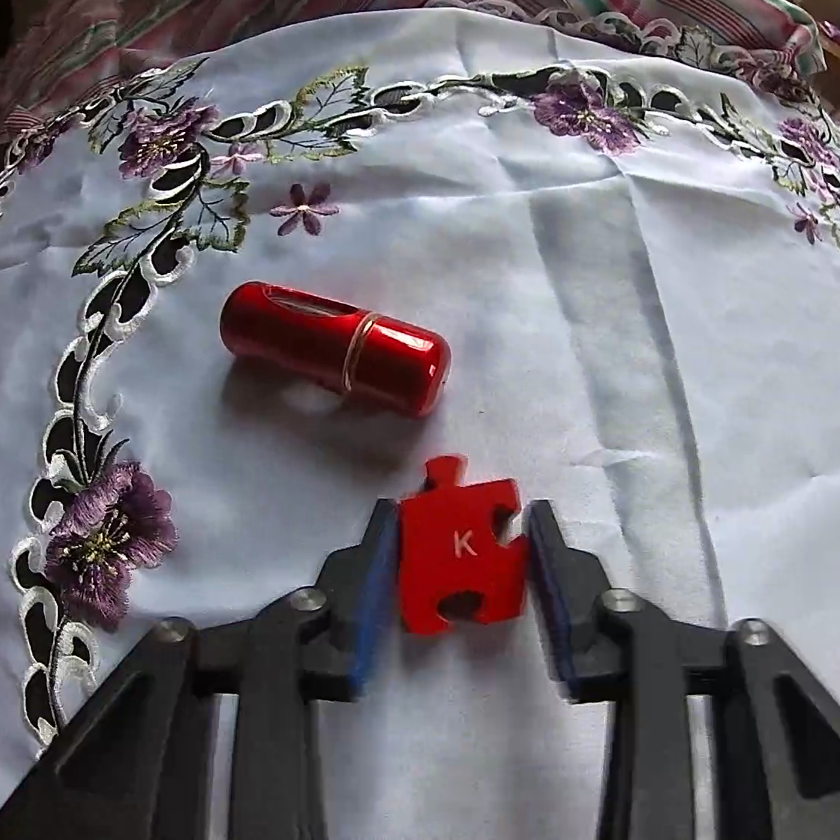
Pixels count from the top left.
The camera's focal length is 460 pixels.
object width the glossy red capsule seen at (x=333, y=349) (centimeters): 2.5
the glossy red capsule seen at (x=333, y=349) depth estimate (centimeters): 12.3
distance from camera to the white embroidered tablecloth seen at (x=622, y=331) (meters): 0.155
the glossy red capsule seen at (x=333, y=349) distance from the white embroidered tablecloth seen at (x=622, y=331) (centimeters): 9.8
